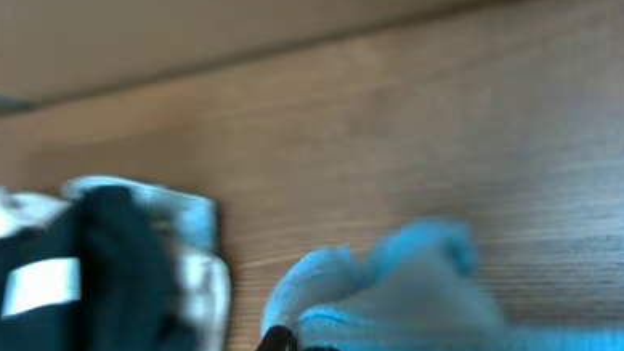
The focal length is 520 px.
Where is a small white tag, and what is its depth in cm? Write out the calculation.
Pixel: (44, 284)
Edges: (5, 293), (78, 275)
Apparent size = √((78 − 5)² + (293 − 275)²) = 75 px
Real size ≈ 4.6 cm
Distance from the camera = focal length × real size / apparent size = 520 × 4.6 / 75 = 31.9 cm
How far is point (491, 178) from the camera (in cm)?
34.3
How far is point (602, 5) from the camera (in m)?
0.336
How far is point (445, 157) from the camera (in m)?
0.359
